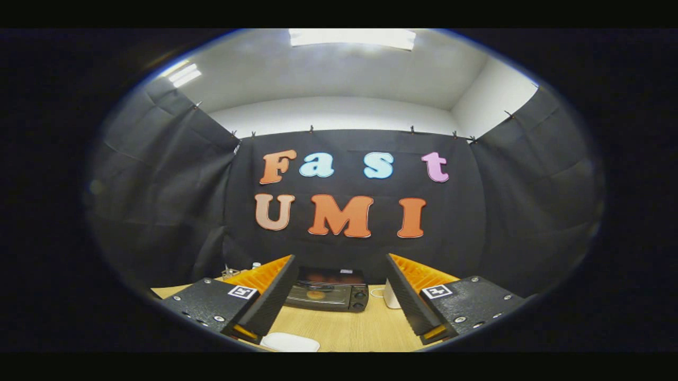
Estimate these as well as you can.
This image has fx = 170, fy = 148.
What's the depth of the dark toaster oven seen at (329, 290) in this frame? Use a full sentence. From the viewpoint of this photo, the dark toaster oven seen at (329, 290) is 0.485m away.
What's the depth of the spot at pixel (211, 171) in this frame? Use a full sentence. From the viewpoint of this photo, the spot at pixel (211, 171) is 0.899m away.
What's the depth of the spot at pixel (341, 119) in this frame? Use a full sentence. From the viewpoint of this photo, the spot at pixel (341, 119) is 2.186m away.
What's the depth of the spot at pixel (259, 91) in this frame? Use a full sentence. From the viewpoint of this photo, the spot at pixel (259, 91) is 2.033m away.
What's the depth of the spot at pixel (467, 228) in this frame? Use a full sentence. From the viewpoint of this photo, the spot at pixel (467, 228) is 0.891m away.
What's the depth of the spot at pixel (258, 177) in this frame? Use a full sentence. From the viewpoint of this photo, the spot at pixel (258, 177) is 1.060m away.
